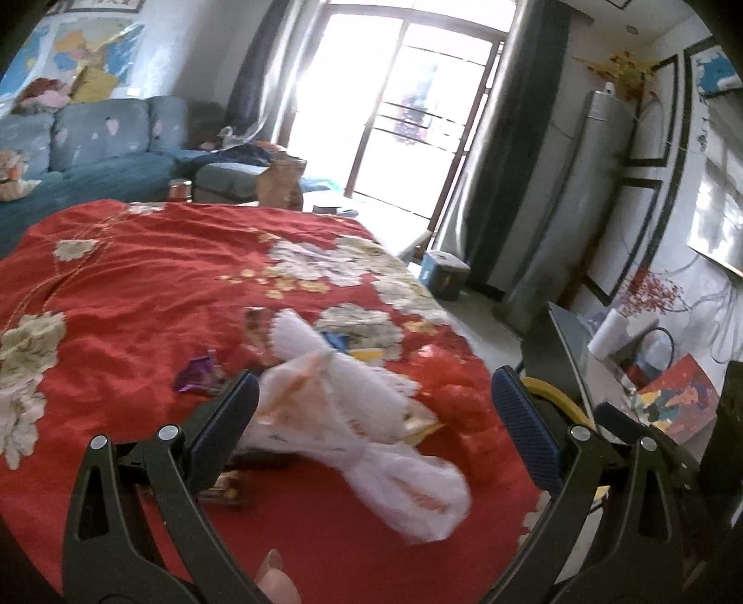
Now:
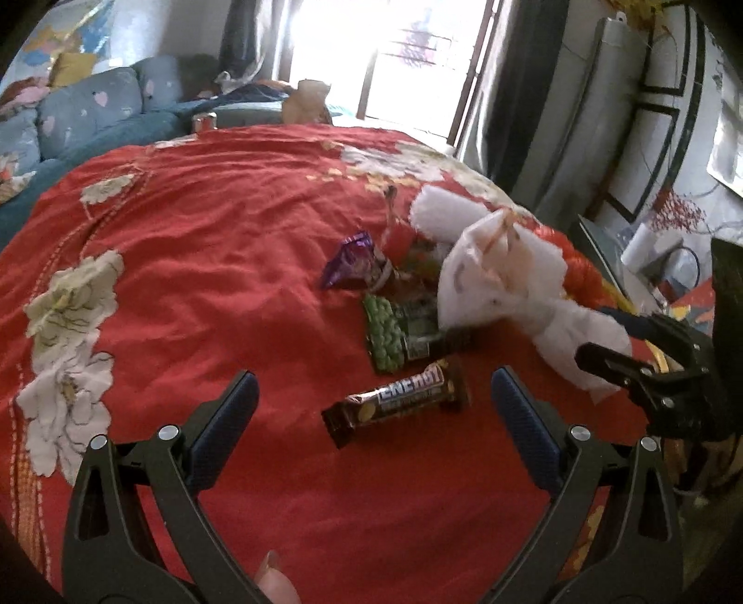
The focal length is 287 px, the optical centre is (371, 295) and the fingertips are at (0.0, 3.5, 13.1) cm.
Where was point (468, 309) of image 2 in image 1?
[260, 438]
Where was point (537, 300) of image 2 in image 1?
[337, 443]
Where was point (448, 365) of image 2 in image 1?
[240, 477]
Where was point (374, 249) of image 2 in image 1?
[215, 368]
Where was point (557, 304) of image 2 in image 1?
[370, 448]
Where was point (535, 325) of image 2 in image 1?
[338, 463]
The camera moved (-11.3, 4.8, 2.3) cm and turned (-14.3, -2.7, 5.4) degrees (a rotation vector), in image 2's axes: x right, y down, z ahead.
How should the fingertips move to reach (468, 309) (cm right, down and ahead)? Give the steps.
Match in image 1: (260, 438)
Lens distortion: too large to triangulate
Depth by eye ~ 15.0 cm
Right of the camera ~ 5.3 cm
Down from the camera ~ 0.8 cm
Offset = (right, down, depth) - fingertips = (5.3, 0.8, 15.0) - (0.0, 3.5, 13.1) = (5.3, -2.7, 1.9) cm
Would the fingertips close on that exact spot? no
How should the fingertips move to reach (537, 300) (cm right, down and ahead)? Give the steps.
Match in image 1: (337, 443)
Lens distortion: too large to triangulate
Depth by eye ~ 15.9 cm
Right of the camera ~ 10.5 cm
Down from the camera ~ 0.3 cm
Offset = (right, down, depth) - fingertips = (10.5, 0.3, 15.9) - (0.0, 3.5, 13.1) = (10.5, -3.2, 2.8) cm
Would the fingertips close on that exact spot? no
